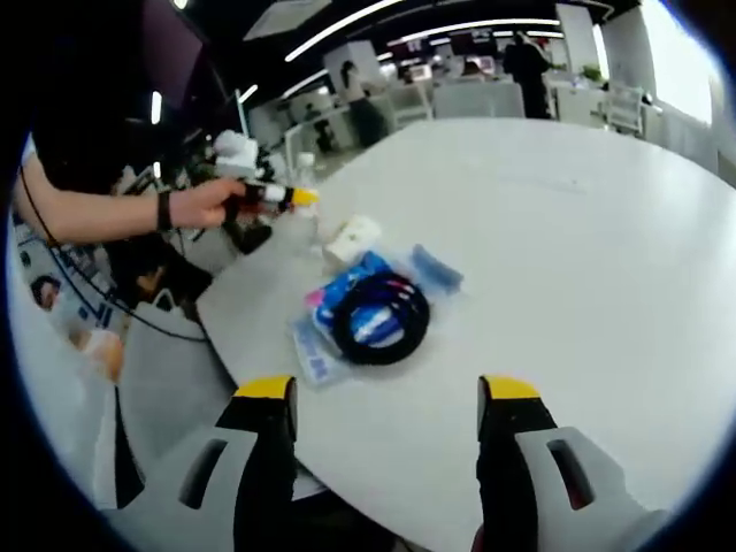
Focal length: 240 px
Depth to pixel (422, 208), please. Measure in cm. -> 43.7 centimeters
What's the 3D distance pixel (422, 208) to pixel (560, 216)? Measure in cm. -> 24.9 centimeters
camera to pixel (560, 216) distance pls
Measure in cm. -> 30.6 centimeters
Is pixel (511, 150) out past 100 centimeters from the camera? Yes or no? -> no
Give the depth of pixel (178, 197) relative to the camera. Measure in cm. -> 25.3 centimeters
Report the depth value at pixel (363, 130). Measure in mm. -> 3221 millimeters
